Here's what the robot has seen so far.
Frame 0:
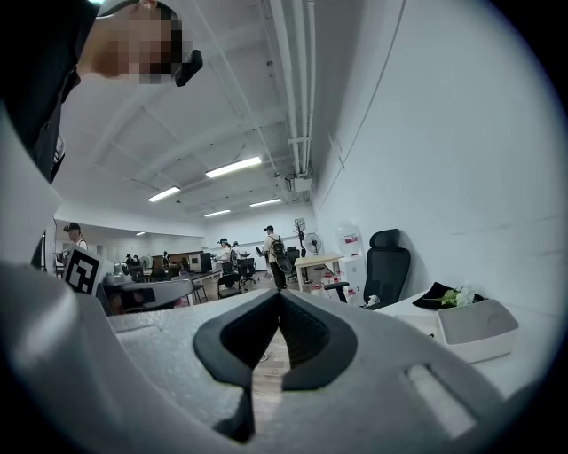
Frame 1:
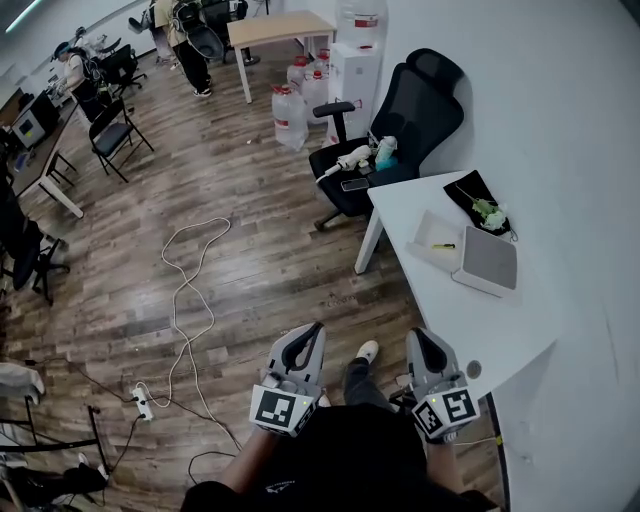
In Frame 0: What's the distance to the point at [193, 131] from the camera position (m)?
approximately 2.07 metres
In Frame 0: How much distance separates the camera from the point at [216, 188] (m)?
approximately 4.08 metres
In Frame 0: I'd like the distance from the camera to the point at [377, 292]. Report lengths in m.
approximately 0.93 metres
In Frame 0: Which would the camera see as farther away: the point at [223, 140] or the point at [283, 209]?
the point at [283, 209]
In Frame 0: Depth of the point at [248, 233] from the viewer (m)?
approximately 4.76 metres
